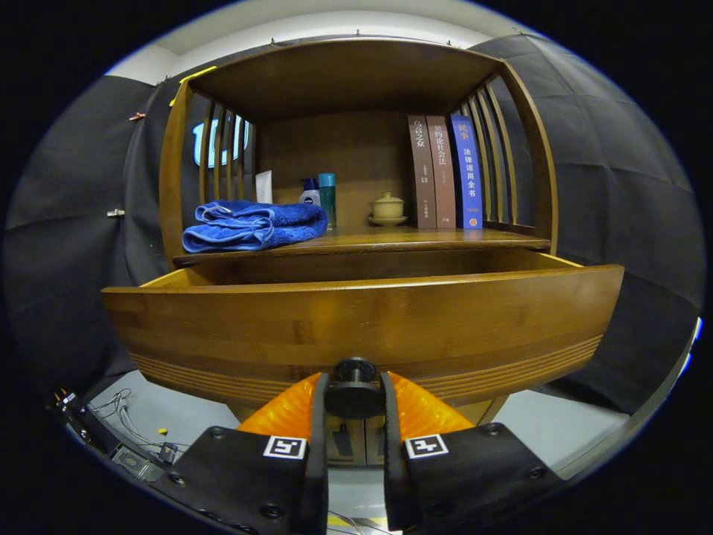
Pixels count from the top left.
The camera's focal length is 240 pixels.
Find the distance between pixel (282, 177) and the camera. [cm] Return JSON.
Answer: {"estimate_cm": 59.4}
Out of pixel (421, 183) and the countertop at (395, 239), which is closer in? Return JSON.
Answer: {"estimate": "countertop at (395, 239)"}
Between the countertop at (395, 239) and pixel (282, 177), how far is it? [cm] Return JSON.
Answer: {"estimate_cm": 45.3}
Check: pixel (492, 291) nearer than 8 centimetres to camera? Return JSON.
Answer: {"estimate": false}
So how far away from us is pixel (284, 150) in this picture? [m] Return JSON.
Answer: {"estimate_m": 0.573}
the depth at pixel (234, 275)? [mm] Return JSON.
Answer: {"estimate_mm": 394}
